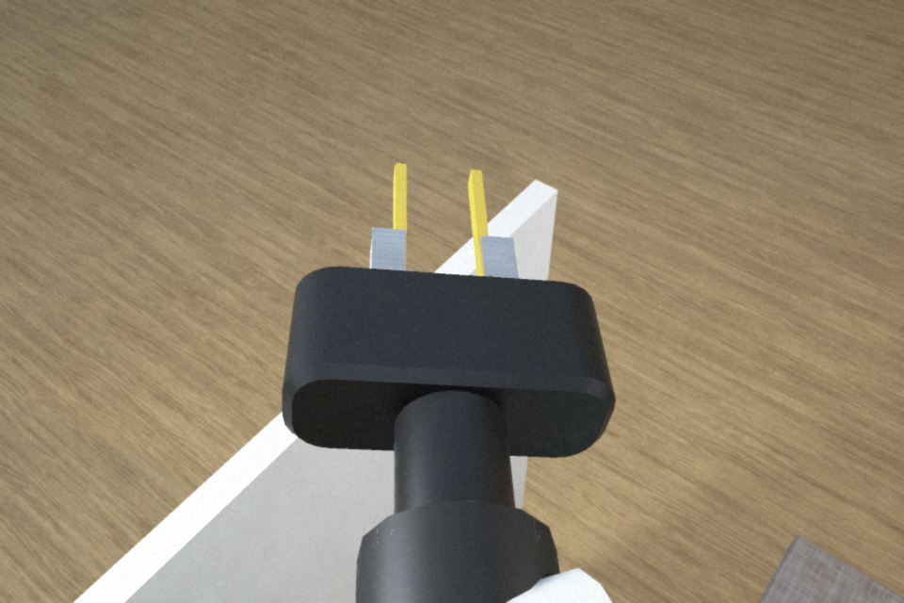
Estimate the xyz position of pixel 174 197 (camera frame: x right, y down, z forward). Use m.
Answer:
(-0.636, -0.239, 1.944)

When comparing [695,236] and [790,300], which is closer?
[790,300]

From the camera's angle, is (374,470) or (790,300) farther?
(790,300)

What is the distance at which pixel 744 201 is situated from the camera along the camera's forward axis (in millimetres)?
1922

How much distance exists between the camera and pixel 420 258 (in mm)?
1806

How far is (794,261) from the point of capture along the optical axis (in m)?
1.793

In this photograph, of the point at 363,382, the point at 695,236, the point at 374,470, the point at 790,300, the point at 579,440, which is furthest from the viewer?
the point at 695,236

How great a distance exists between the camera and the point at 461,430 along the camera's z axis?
1.019 ft

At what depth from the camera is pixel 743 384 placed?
1.578 meters

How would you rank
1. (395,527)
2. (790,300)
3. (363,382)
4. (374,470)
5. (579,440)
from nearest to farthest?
(395,527) → (363,382) → (579,440) → (374,470) → (790,300)

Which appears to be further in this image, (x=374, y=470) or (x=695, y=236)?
(x=695, y=236)

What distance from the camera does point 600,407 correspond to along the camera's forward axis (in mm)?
339

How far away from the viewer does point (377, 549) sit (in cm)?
27.7

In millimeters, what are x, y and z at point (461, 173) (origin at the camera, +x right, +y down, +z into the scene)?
(23, -300, 1993)

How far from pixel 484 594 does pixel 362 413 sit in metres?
0.104

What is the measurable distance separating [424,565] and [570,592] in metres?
0.045

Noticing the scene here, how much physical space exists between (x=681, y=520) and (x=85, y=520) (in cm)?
98.4

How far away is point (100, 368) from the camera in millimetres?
1614

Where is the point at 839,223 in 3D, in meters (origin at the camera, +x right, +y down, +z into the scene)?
(0.854, -0.171, 1.870)

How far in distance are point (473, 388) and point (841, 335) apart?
152.7 cm

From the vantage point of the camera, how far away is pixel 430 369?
32.5cm

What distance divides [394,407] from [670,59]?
7.176 ft

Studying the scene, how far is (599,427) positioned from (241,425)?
1.268 m
